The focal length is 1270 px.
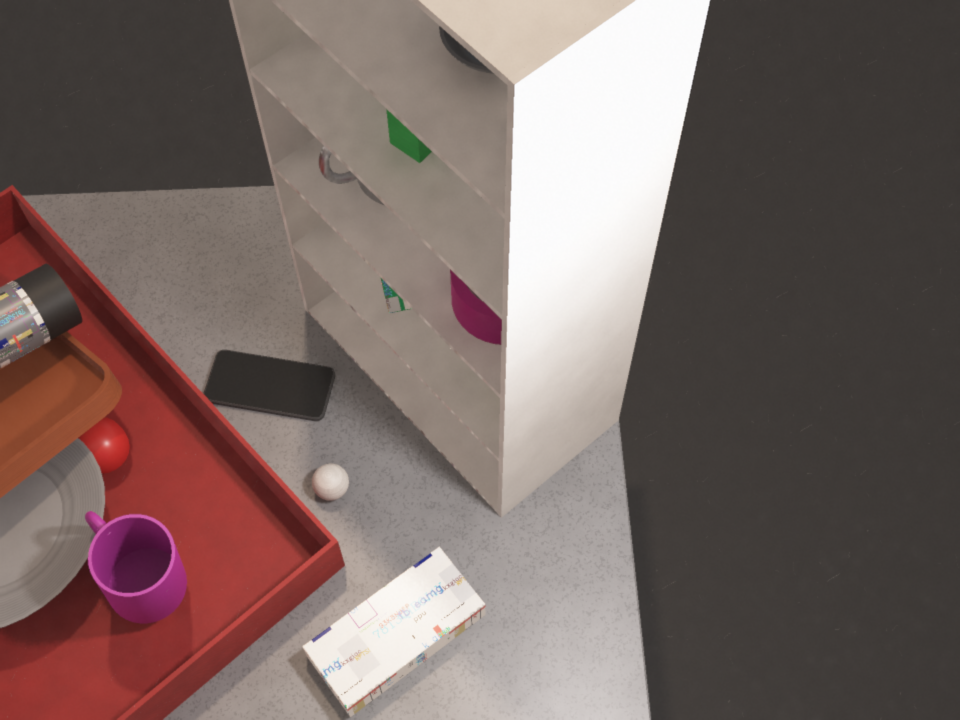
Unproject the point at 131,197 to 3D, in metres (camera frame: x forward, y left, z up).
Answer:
(1.575, 0.432, 0.202)

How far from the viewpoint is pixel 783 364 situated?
2.40 meters

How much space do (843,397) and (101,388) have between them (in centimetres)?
150.1

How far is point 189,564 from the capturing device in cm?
134.7

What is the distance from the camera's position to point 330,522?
1372 millimetres

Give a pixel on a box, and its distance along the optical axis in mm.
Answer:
(394,631), 1276 mm

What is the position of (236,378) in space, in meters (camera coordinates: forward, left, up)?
(1.446, 0.277, -0.021)

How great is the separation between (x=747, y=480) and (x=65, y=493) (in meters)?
1.33

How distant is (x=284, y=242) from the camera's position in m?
1.54

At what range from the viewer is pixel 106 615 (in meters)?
1.32

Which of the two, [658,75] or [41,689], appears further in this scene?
[41,689]

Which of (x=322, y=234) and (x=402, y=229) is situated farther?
(x=322, y=234)

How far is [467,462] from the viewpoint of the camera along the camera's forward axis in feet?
4.59

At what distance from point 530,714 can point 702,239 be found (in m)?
1.45

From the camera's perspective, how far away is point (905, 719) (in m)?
2.09

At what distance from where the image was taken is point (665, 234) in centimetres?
254.1

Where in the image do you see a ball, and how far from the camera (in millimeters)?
[330,482], 1353 millimeters

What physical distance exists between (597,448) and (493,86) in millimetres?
581

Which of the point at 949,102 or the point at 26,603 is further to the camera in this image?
the point at 949,102
